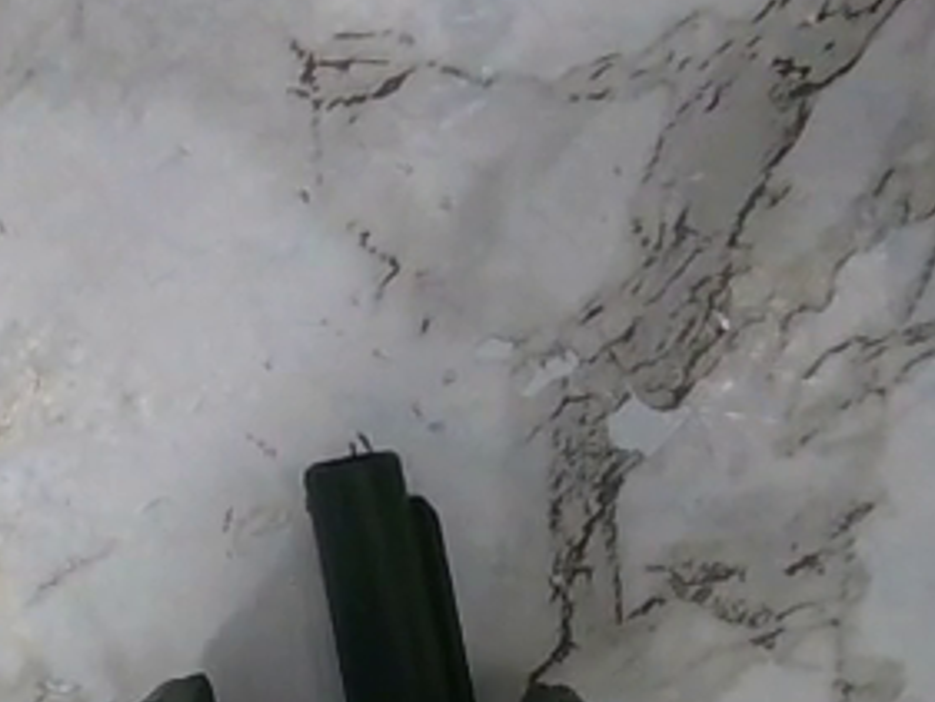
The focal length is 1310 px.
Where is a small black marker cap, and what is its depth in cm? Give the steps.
Location: (394, 640)
Edges: (337, 649), (461, 626)
Size in pixels = sqrt((461 - 337)^2 + (649 - 626)^2) = 126 px
Actual size: about 1.5 cm
Distance from the camera = focal length * actual size / size in pixels = 1310 * 1.5 / 126 = 15.6 cm
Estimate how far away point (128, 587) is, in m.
0.150
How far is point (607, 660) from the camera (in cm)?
15.5
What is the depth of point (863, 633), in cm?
15.6
